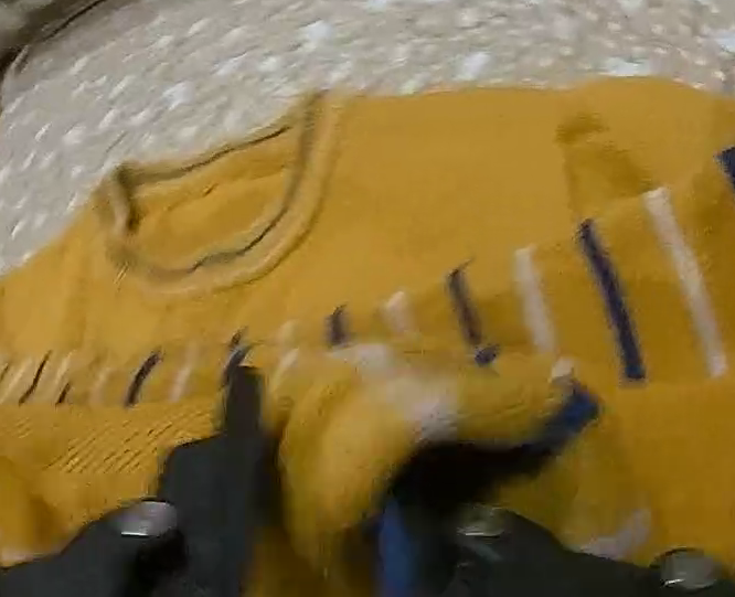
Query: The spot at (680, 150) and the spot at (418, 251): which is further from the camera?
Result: the spot at (418, 251)
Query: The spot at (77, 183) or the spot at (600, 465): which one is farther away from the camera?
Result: the spot at (77, 183)
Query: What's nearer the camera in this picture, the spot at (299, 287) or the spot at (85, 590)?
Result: the spot at (85, 590)
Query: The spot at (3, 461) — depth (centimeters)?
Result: approx. 14.9 centimeters
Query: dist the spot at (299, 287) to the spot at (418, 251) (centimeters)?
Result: approx. 5.0 centimeters
